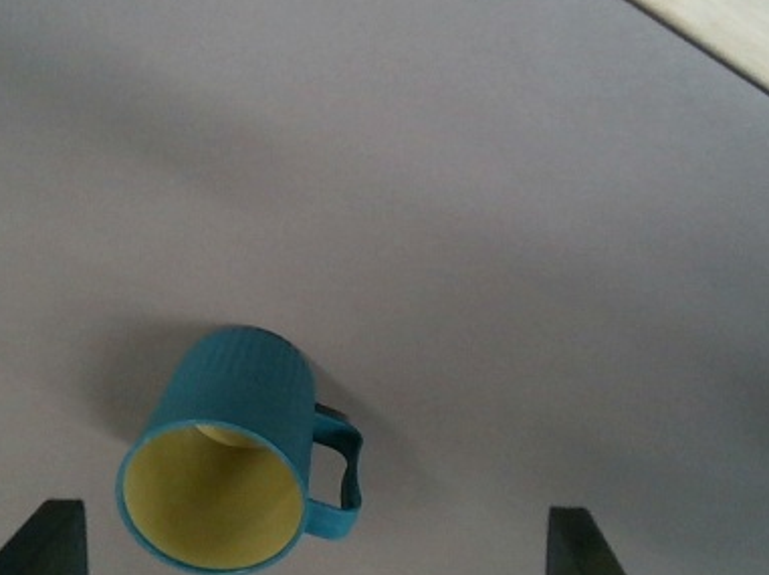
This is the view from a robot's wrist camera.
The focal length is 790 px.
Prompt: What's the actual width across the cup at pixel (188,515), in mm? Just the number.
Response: 103

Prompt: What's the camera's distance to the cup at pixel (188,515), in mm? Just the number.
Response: 369

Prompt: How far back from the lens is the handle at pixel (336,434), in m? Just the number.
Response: 0.424

